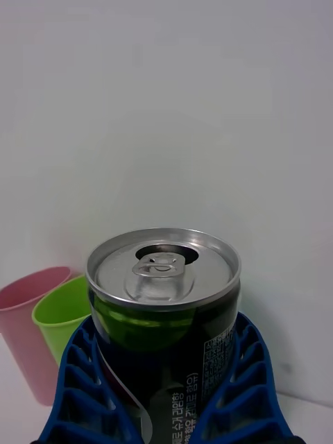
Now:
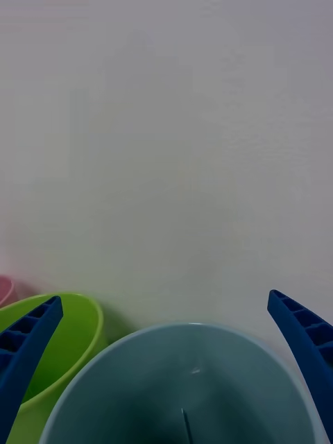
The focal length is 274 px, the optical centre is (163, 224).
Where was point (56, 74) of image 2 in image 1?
[97, 133]
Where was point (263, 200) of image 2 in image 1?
[216, 193]
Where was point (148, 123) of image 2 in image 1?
[152, 157]
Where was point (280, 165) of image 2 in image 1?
[221, 174]
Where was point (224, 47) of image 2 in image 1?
[186, 118]
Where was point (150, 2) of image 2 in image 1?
[147, 97]
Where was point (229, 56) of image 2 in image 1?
[189, 122]
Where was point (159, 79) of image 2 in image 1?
[155, 134]
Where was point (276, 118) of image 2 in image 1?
[215, 151]
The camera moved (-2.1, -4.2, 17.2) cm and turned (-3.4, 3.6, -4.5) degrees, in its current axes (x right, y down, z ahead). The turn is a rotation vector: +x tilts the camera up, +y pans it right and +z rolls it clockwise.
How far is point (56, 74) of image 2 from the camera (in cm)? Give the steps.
In image 1: (97, 133)
Lens distortion: small
Corrected for the turn = (97, 133) rotated by (3.4, -3.6, 4.5) degrees = (85, 107)
Parallax in y = 107 − 74 = 33 px
Pixels from centre = 107 − 224 = -117 px
Depth = (focal length × move down − pixels from centre × move ahead) ÷ parallax = (274 × (-4.2) − (-117) × 17.2) ÷ 33 = (-1150.8 − (-2012.4)) ÷ 33 = 861.6 ÷ 33 = 26.1 cm
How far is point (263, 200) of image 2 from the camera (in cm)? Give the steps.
In image 1: (216, 193)
Lens distortion: small
Corrected for the turn = (216, 193) rotated by (3.4, -3.6, 4.5) degrees = (202, 180)
Parallax in x = 202 − 263 = -61 px
Pixels from centre = 202 − 163 = 39 px
Depth = (focal length × move right − pixels from centre × move ahead) ÷ parallax = (274 × (-2.1) − 39 × 17.2) ÷ (-61) = (-575.4 − 670.8) ÷ (-61) = -1246.2 ÷ (-61) = 20.4 cm
